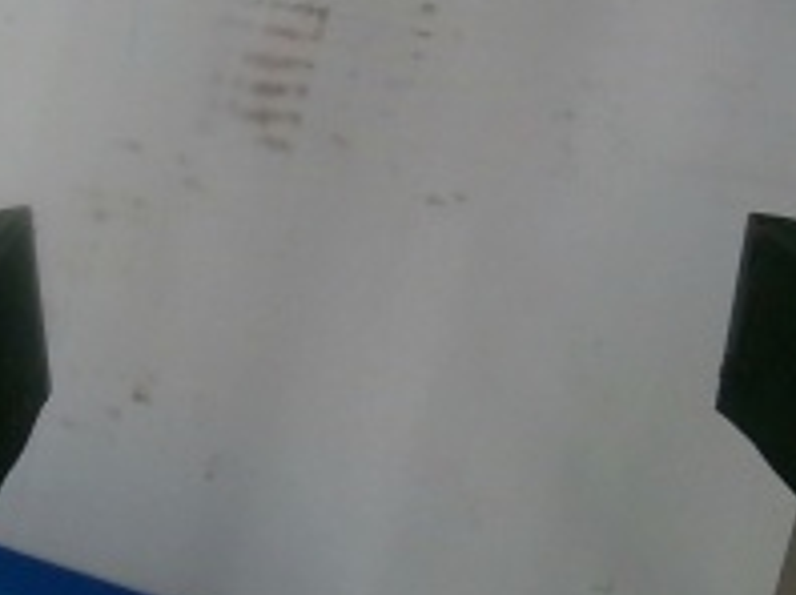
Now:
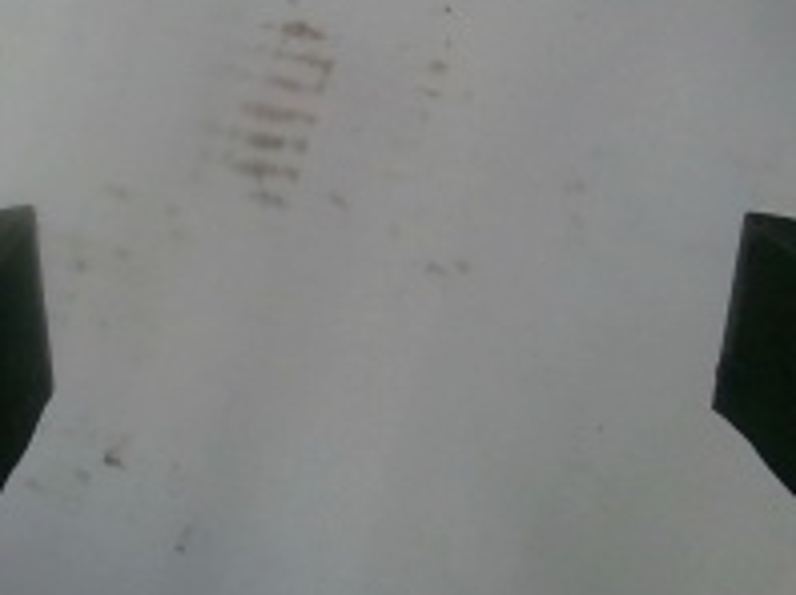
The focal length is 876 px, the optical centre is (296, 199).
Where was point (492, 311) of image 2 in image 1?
[490, 239]
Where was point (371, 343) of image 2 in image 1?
[378, 275]
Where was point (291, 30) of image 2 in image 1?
out of view
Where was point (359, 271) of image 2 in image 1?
[363, 207]
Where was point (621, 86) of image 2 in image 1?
[604, 18]
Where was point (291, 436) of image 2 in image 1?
[306, 365]
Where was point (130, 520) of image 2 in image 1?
[160, 451]
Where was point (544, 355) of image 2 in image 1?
[541, 278]
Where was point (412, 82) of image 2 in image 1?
[404, 25]
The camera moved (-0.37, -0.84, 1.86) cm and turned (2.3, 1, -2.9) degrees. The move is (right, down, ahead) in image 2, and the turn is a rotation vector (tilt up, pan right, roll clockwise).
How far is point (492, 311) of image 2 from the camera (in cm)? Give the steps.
Same point in image 1: (490, 239)
Lens distortion: small
Corrected for the turn = (490, 239) rotated by (-2.3, -1, 2.9) degrees = (471, 283)
Disparity in y = 283 - 311 = -28 px
Pixels from centre = 283 - 199 = 84 px
Depth = (focal length · move down - pixels from centre · move ahead) / disparity = (876 · (-0.84) - 84 · 1.86) / (-28) = (-735.84 - 156.24) / (-28) = -892.08 / (-28) = 31.9 cm
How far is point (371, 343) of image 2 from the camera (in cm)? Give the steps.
Same point in image 1: (378, 275)
Lens distortion: small
Corrected for the turn = (378, 275) rotated by (-2.3, -1, 2.9) degrees = (358, 314)
Disparity in y = 314 - 343 = -29 px
Pixels from centre = 314 - 199 = 115 px
Depth = (focal length · move down - pixels from centre · move ahead) / disparity = (876 · (-0.84) - 115 · 1.86) / (-29) = (-735.84 - 213.9) / (-29) = -949.74 / (-29) = 32.7 cm
